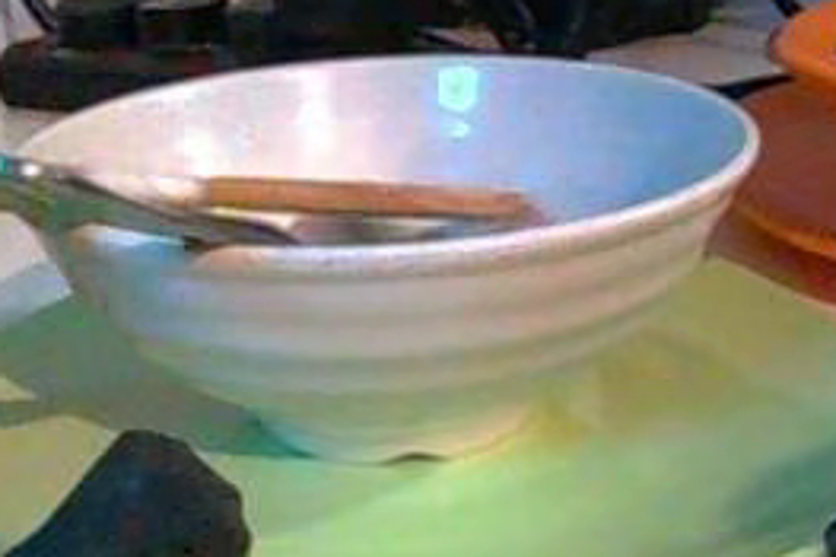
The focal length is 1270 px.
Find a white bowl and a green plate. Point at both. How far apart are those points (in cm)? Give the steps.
White bowl: at (376, 351), depth: about 22.8 cm
Green plate: at (678, 479), depth: about 26.9 cm
Offset in the image plane: about 6.6 cm
Depth offset = 26.9 - 22.8 = 4.1 cm
Distance = sqrt(offset in the image plane^2 + depth offset^2) = sqrt(6.6^2 + 4.1^2) = 7.8 cm
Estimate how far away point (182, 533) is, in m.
0.090
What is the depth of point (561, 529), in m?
0.256
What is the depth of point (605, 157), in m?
0.323
